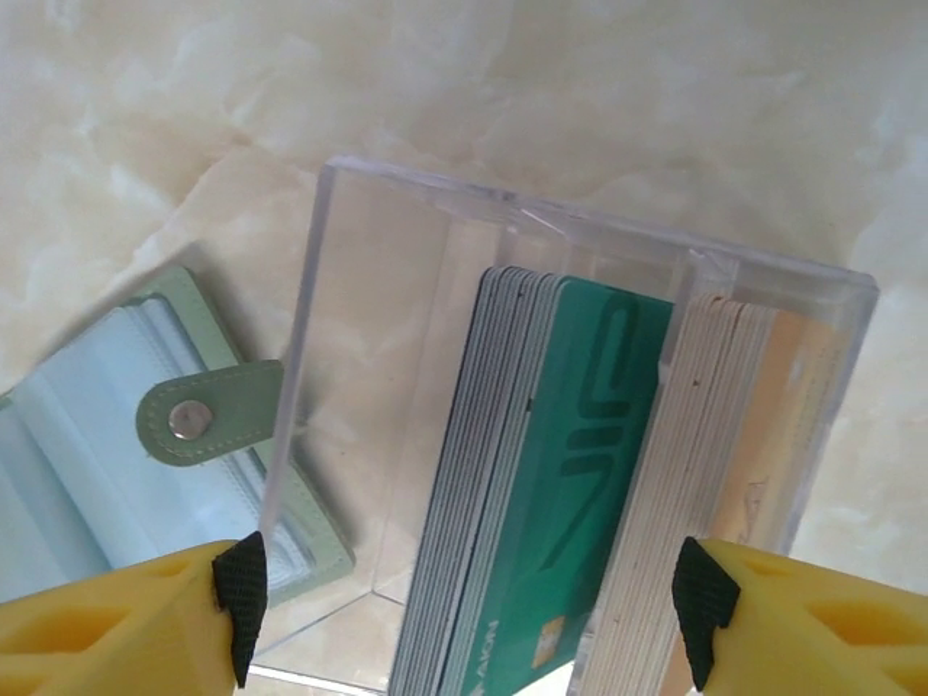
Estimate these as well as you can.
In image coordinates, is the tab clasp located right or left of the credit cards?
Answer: Left.
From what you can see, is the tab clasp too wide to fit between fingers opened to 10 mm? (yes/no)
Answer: Yes.
